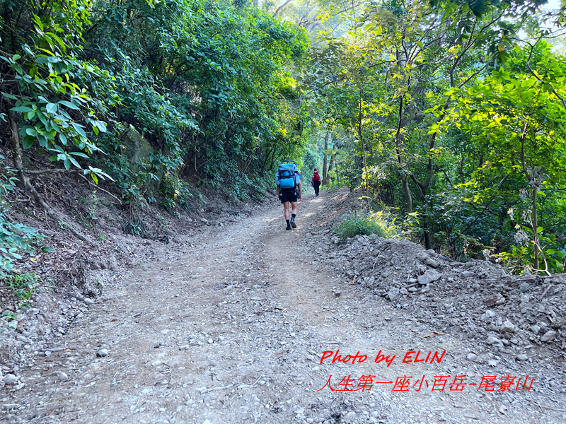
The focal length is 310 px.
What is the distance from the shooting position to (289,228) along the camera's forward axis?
349 inches

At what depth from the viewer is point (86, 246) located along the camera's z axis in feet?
17.3

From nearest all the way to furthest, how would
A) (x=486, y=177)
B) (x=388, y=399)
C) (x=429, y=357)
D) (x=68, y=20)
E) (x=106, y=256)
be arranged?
(x=388, y=399)
(x=429, y=357)
(x=68, y=20)
(x=106, y=256)
(x=486, y=177)

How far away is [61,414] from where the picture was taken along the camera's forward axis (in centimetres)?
221

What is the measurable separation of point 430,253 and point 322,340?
8.66 feet

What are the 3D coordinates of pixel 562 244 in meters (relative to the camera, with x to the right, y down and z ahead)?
(5.26, 0.61, 5.82)

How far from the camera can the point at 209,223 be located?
422 inches

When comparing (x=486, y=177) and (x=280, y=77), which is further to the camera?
(x=280, y=77)

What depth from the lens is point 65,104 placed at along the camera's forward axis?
2760mm

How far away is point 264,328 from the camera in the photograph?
348cm

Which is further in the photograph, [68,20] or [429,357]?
[68,20]

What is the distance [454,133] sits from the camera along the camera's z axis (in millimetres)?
8141

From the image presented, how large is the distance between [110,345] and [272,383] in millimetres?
1860

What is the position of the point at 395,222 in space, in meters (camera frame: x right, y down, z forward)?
(3.04, 0.28, 8.38)

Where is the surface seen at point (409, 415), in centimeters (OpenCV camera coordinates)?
(87, 140, 212)

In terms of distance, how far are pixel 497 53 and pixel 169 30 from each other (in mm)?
8069

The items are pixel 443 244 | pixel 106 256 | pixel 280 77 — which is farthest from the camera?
pixel 280 77

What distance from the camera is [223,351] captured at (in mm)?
3039

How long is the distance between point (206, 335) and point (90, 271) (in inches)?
104

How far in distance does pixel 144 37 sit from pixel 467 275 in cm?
938

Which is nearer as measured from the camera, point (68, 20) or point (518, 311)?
point (518, 311)

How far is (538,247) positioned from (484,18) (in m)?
4.48

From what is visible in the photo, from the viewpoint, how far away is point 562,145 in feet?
14.1
